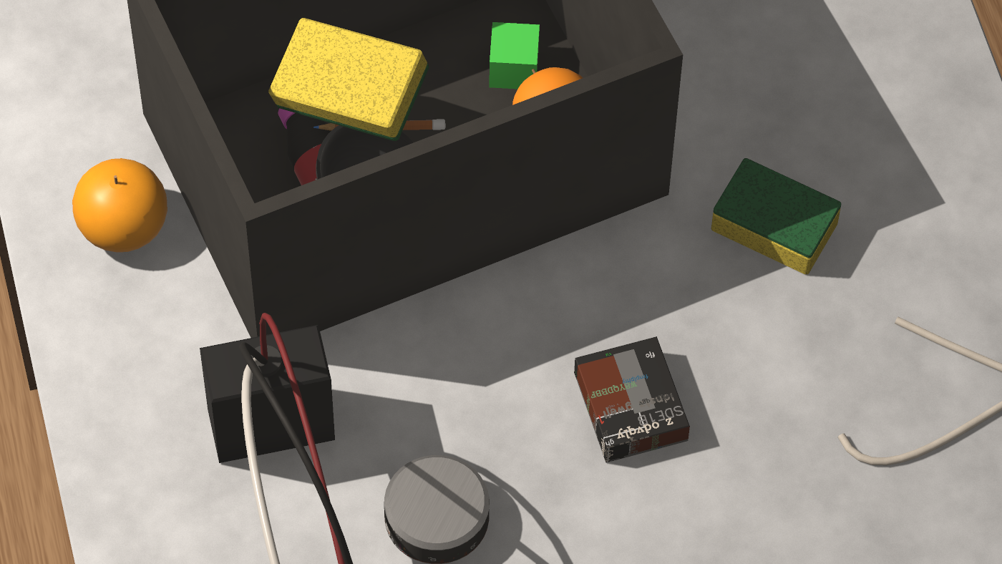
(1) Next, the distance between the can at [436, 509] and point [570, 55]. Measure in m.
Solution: 0.47 metres
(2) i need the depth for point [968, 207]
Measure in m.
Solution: 3.05 metres
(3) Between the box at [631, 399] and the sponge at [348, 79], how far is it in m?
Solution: 0.35 metres
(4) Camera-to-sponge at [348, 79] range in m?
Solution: 2.95 metres
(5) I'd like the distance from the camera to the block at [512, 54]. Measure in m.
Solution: 3.07 metres
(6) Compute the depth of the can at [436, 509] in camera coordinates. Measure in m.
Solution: 2.87 metres
